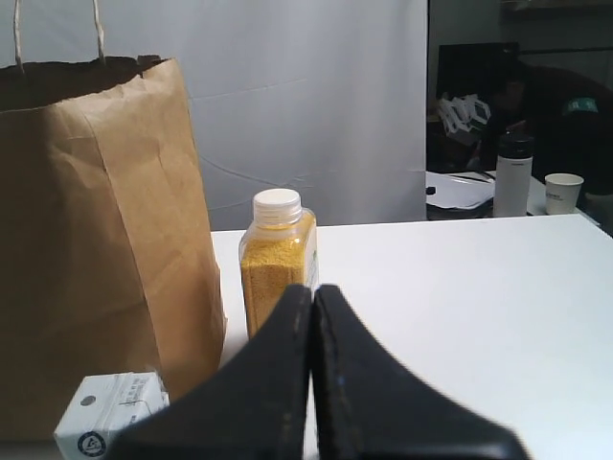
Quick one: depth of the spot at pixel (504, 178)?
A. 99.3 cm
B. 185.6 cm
A
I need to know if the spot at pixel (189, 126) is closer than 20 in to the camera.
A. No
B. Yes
B
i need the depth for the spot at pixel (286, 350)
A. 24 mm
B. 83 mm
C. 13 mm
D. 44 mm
B
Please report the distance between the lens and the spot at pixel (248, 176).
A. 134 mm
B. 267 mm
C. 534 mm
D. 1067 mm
D
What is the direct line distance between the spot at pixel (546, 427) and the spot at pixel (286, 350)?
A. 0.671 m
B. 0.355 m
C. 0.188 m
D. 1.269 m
B
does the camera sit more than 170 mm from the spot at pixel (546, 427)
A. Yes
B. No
A
